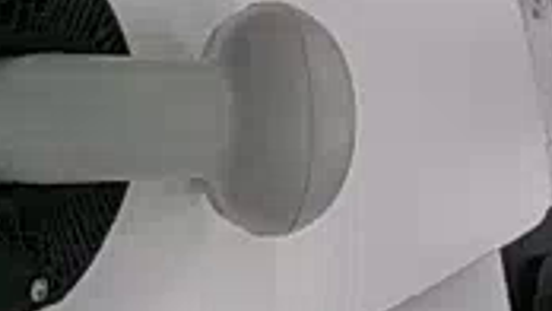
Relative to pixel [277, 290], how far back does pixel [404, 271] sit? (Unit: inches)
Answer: How much farther pixel [404, 271] is than pixel [277, 290] from the camera: 2.5 inches.
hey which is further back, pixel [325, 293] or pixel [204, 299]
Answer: Between pixel [325, 293] and pixel [204, 299], the one lying at greater depth is pixel [325, 293].
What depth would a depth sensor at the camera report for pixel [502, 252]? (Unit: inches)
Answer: From the lens, pixel [502, 252] is about 78.9 inches away.
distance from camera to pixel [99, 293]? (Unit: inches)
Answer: Pixel [99, 293] is at a depth of 9.1 inches.
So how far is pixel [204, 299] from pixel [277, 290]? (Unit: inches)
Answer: The distance from pixel [204, 299] to pixel [277, 290] is 1.5 inches.
